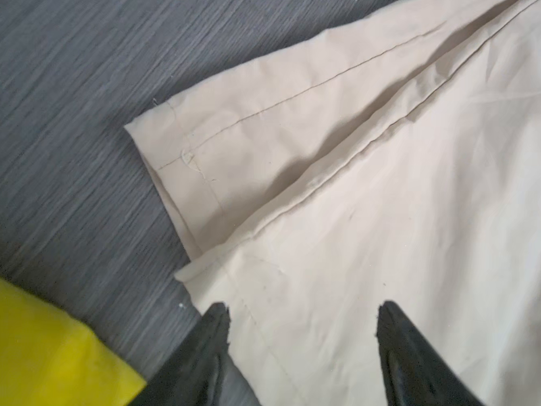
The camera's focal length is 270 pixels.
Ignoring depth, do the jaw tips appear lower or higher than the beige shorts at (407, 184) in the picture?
lower

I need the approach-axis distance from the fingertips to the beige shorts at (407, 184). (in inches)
4.5

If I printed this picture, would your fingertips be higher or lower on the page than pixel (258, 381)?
higher

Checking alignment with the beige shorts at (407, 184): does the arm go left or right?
right

